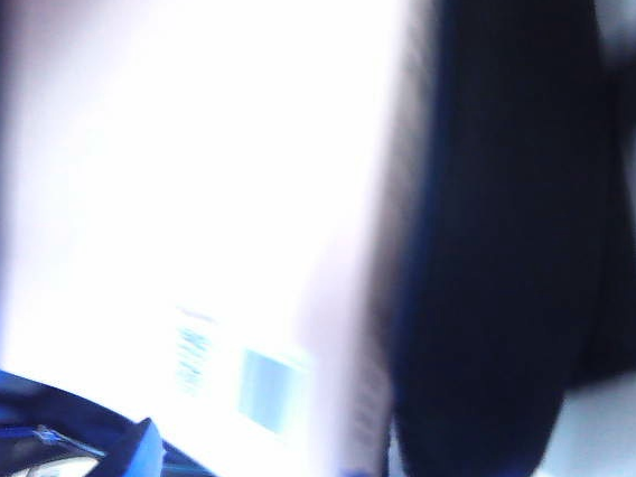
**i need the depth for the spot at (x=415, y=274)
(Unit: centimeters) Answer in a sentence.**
The spot at (x=415, y=274) sits about 12.7 cm away.

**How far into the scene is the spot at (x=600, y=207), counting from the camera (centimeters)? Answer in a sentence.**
Its depth is about 11.8 cm.

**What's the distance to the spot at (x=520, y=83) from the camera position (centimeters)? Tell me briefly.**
11.8 cm or so.

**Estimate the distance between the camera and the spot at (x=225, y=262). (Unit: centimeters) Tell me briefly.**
15.8 cm from the camera.

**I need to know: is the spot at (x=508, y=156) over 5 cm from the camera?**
yes

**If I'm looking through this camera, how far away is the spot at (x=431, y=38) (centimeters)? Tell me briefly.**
Approximately 12.2 cm.

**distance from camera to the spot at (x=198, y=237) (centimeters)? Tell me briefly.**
16.3 cm.

